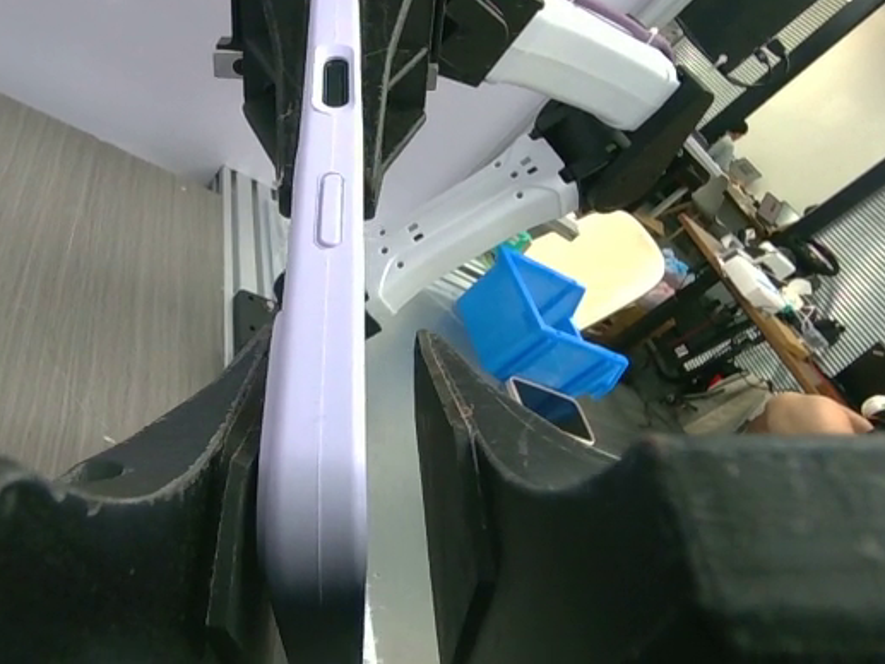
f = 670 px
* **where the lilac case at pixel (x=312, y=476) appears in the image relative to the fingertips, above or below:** below
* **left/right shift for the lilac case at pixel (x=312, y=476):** 0.4 centimeters left
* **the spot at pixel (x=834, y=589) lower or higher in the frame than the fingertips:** lower
